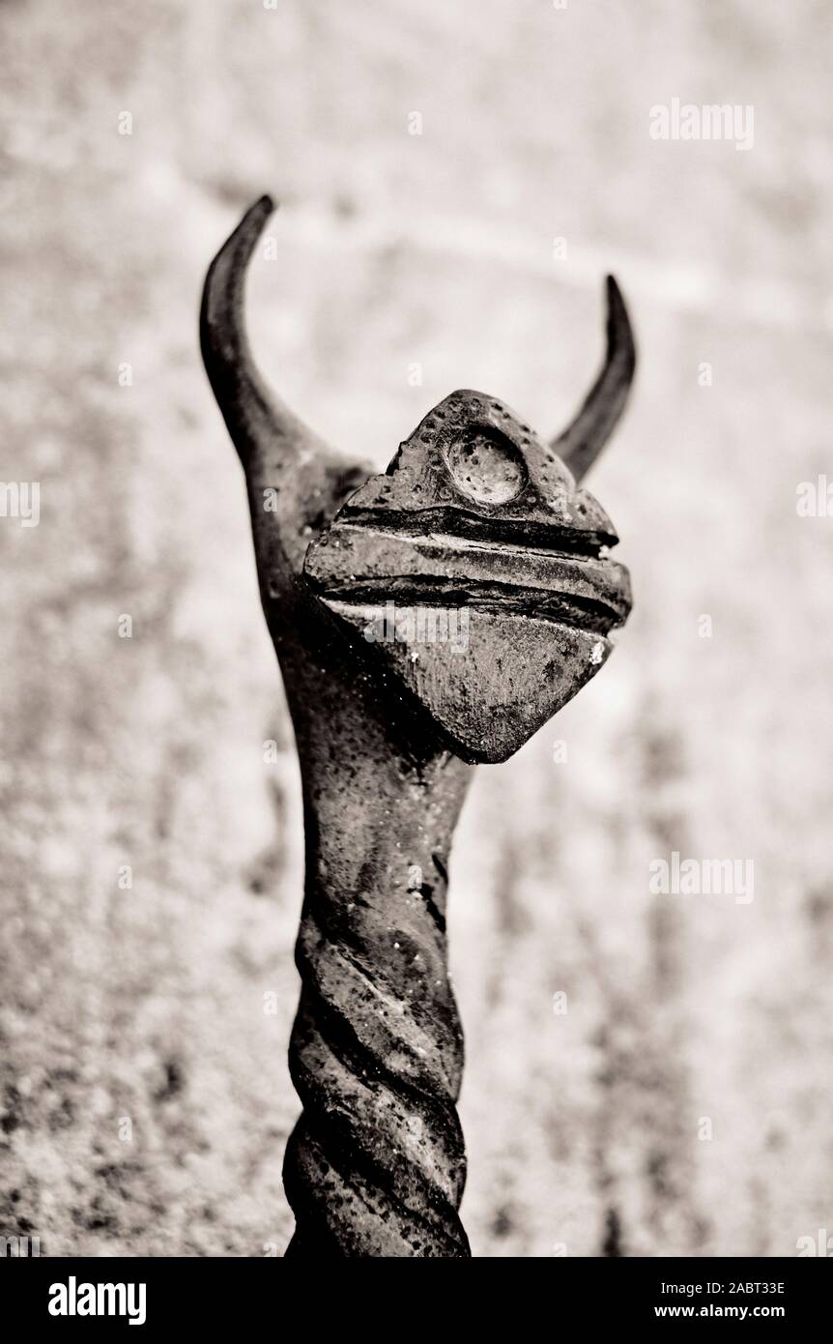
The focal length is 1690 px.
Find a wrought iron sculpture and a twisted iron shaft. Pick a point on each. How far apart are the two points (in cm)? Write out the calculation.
Wrought iron sculpture: pixel (402, 737), depth ≈ 28.1 cm
Twisted iron shaft: pixel (376, 1019), depth ≈ 26.9 cm
Difference in the image plane ≈ 4.5 cm
Depth difference = 28.1 − 26.9 = 1.2 cm
Straight-line distance = √(difference in the image plane² + depth difference²) = √(4.5² + 1.2²) = 4.7 cm
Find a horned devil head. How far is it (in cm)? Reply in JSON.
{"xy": [434, 535], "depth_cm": 26.6}
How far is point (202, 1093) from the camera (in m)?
0.40
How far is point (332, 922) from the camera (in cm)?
27.8
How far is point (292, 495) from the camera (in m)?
0.29
